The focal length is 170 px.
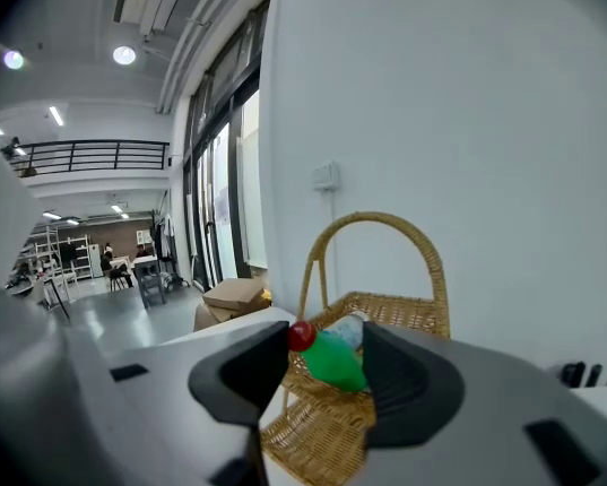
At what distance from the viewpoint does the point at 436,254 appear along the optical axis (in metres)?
0.11

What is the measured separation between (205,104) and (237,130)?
2.02 m

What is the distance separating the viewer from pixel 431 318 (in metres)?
0.18

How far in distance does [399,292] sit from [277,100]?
93.9cm

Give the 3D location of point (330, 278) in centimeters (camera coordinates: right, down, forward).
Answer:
(9.4, 12.7, 59.2)

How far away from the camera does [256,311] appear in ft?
2.45

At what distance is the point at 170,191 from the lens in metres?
3.18

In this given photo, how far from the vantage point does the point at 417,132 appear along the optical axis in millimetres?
329

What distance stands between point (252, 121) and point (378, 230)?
1685mm

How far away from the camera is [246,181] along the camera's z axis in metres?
1.56

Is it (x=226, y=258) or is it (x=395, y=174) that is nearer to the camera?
(x=395, y=174)

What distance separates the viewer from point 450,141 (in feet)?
0.92

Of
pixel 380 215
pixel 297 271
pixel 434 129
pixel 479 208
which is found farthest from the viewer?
pixel 297 271

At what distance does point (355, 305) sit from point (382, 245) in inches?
9.99

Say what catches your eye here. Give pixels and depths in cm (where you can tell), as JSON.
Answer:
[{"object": "basket", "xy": [324, 443]}, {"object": "red cap", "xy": [302, 336], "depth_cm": 9.2}]

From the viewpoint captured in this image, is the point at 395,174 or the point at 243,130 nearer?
the point at 395,174

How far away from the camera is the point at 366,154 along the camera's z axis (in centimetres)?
43.8

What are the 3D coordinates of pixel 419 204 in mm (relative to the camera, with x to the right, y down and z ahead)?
(289, -97, 361)
